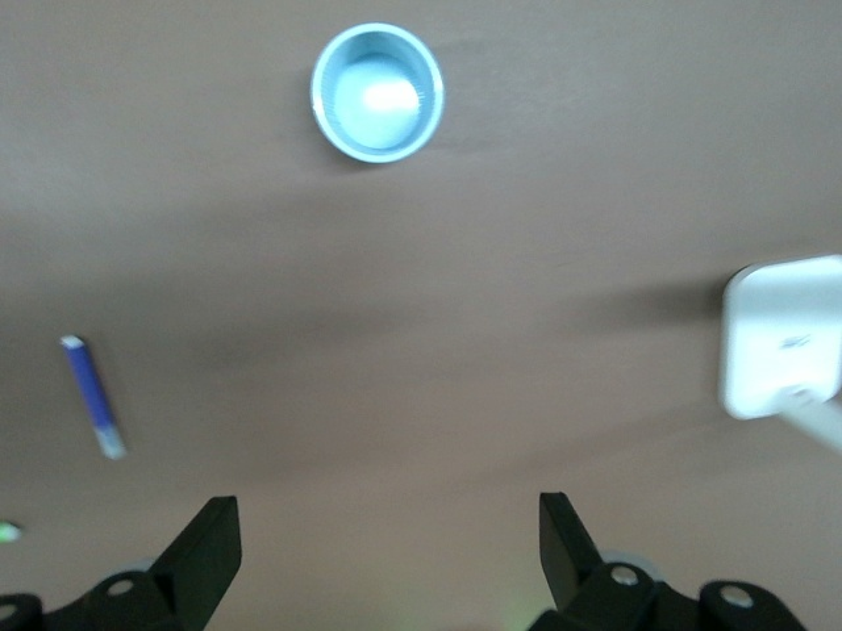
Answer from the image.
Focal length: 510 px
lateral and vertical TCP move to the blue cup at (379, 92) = 2 centimeters to the left; 22 centimeters up.
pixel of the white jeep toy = No white jeep toy visible.
